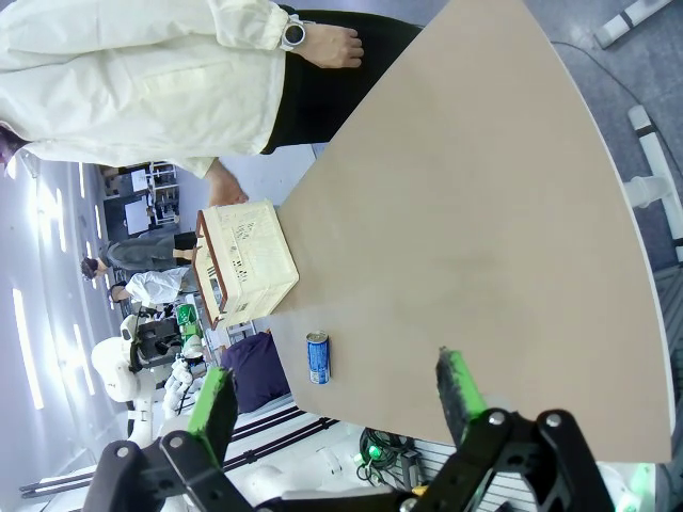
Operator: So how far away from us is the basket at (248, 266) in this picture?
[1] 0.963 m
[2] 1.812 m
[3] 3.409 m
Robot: 1
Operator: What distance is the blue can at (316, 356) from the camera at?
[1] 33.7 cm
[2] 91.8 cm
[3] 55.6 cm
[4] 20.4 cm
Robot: 2
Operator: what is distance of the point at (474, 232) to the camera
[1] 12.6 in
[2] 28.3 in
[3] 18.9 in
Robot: 3
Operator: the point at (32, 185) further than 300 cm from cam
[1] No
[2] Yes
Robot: 2
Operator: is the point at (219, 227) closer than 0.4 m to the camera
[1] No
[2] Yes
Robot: 1
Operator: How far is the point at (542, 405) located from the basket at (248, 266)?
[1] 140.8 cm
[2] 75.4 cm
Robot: 2
